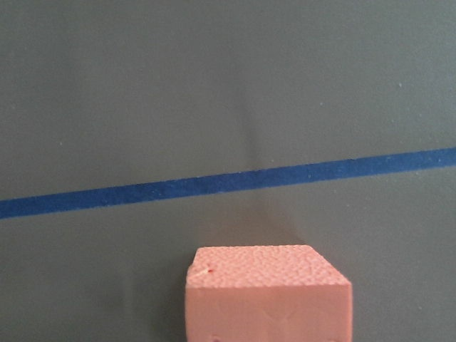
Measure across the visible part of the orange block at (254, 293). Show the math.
Physical span ≈ 5.7 cm
Edge pixels: (186, 293), (351, 293)
Span in the image = 351 - 186 = 165 px
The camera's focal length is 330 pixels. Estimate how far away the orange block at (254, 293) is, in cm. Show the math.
Distance from the camera = focal length · physical span / span in the image = 330 · 5.7 / 165 = 11.4 cm
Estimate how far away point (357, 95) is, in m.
0.175
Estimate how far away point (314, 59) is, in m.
0.175
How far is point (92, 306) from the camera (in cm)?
17.5
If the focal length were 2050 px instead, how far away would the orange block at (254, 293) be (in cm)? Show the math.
Distance from the camera = focal length · physical span / span in the image = 2050 · 5.7 / 165 = 70.8 cm
